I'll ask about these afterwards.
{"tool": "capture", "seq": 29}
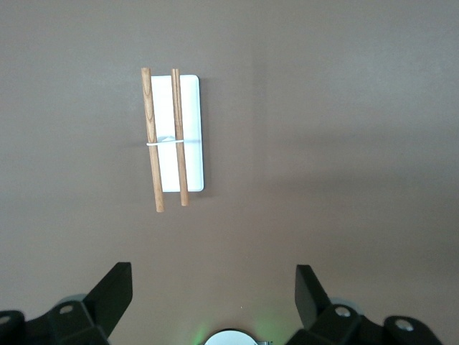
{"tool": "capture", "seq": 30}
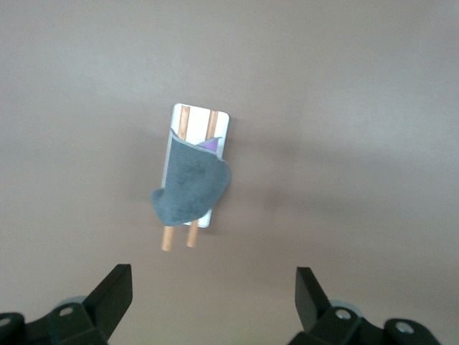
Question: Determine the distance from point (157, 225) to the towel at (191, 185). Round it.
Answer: 19 centimeters

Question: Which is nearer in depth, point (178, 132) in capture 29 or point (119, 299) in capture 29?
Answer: point (119, 299) in capture 29

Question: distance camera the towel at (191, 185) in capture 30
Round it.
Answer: 45 centimeters

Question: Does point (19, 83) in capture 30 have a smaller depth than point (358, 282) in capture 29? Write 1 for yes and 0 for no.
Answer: 1

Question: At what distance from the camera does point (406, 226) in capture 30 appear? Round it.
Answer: 61 centimeters

